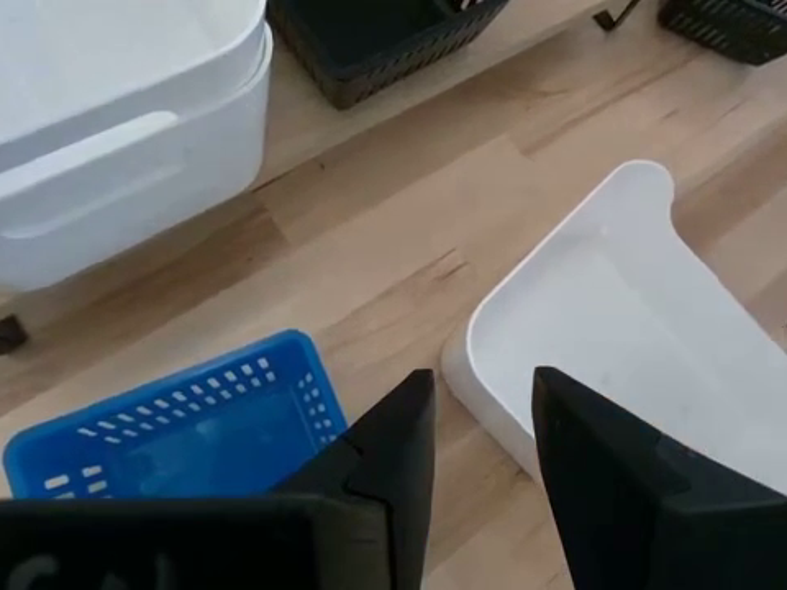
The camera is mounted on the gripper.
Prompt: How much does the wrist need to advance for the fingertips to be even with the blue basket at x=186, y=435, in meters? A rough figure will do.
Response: 0.12 meters

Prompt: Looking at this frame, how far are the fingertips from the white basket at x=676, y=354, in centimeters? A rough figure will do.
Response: 25 centimeters

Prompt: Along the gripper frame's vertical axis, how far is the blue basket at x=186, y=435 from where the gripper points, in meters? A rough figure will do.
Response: Down by 0.09 meters

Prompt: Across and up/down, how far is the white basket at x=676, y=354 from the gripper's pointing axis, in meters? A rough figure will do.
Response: Right by 0.14 meters, down by 0.09 meters

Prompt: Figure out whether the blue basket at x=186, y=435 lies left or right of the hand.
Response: Left

